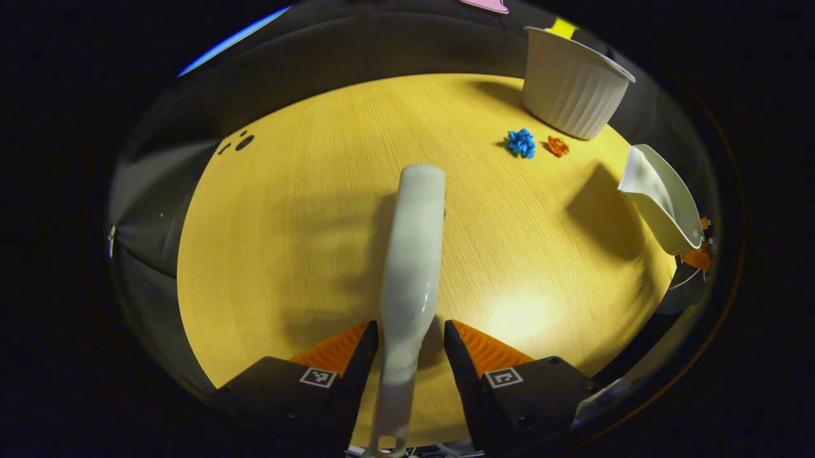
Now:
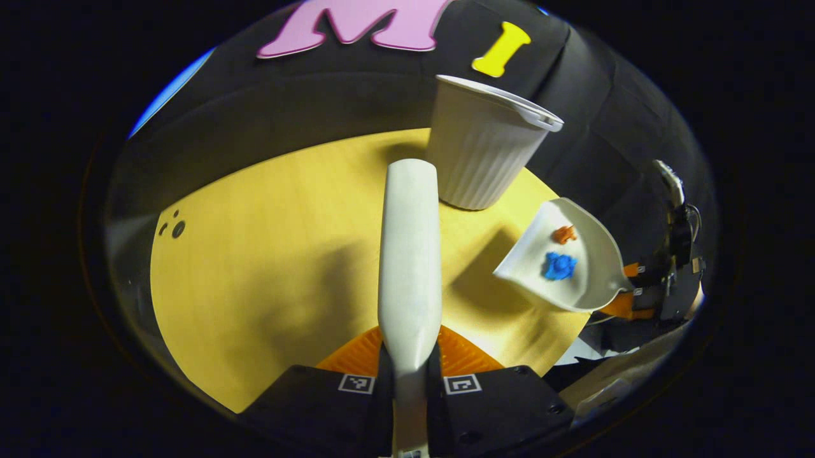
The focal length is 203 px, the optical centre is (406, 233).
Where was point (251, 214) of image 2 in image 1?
[348, 118]
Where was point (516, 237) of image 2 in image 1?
[615, 173]
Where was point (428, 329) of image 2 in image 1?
moved
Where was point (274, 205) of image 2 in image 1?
[378, 111]
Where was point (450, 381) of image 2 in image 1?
on the gripper
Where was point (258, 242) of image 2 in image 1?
[361, 137]
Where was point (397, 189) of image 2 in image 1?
moved
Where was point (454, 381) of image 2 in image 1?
on the gripper
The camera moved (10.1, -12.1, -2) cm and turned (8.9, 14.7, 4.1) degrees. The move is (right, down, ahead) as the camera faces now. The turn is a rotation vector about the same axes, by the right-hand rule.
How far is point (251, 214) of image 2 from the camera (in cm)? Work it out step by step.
Match in image 1: (348, 118)
Lens distortion: too large to triangulate
Depth ≈ 28.7 cm
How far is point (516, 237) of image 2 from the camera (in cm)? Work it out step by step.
Match in image 1: (615, 173)
Lens distortion: too large to triangulate
Depth ≈ 34.0 cm
